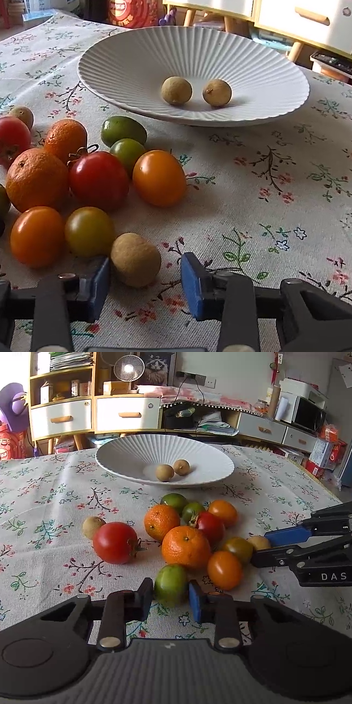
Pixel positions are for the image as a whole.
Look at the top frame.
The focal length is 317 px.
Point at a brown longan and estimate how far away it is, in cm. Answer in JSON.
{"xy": [136, 259], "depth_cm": 14.7}
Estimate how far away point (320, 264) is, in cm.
15.8
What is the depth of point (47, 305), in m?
0.075
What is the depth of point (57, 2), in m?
1.365
